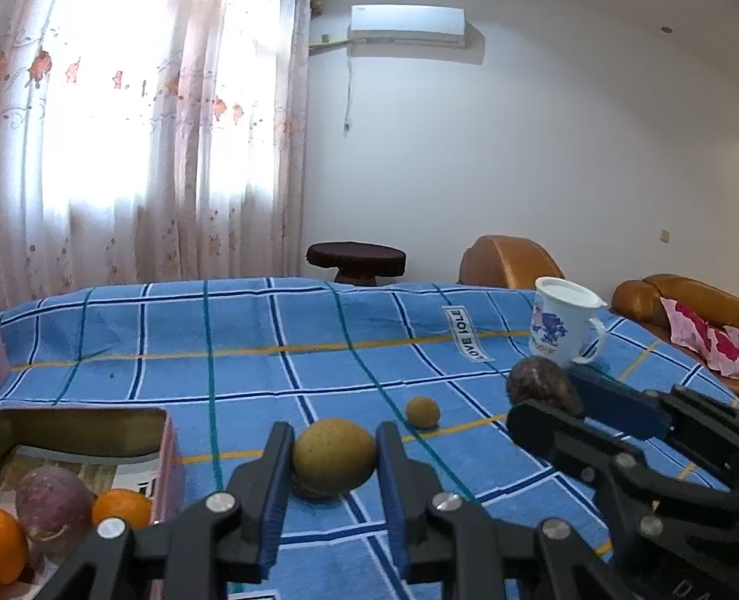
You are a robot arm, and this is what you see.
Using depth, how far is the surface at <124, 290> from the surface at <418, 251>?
My estimate is 2.305m.
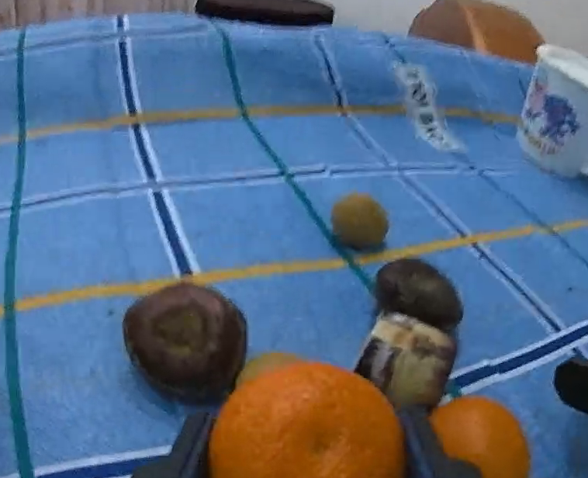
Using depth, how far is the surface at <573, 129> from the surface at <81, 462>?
My estimate is 0.407m.
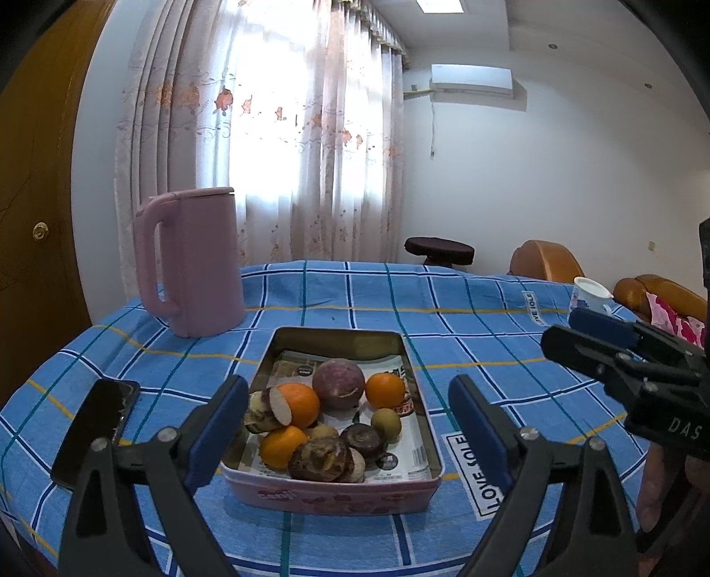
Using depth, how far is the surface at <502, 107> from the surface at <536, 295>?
My estimate is 2.454m.
